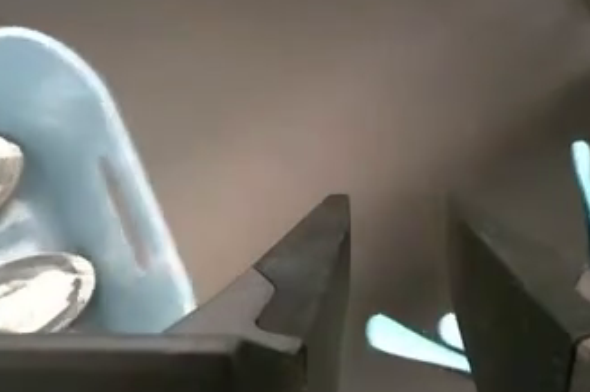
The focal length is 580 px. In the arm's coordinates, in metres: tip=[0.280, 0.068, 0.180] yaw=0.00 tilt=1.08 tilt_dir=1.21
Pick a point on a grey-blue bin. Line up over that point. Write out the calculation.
Grey-blue bin: at (130, 209)
Spot straight below the gripper: (121, 385)
Offset right in the image ~ -0.024 m
Offset up in the image ~ 0.044 m
Image right, in the arm's axes = (cos(yaw), sin(yaw)) = (cos(0.00), sin(0.00)) = (1.000, 0.000)
Image up, in the arm's axes = (-sin(yaw), cos(yaw)) = (0.000, 1.000)
Move = offset right * image right + offset up * image up = -0.024 * (1.000, 0.000) + 0.044 * (0.000, 1.000) = (-0.024, 0.044) m
Goal = tip + move = (0.280, 0.068) + (-0.024, 0.044) = (0.256, 0.112) m
Distance to move = sqrt((-0.024)**2 + 0.044**2) = 0.050 m
Lined up before the move (within 0.02 m)? 0.050 >= 0.02, so no
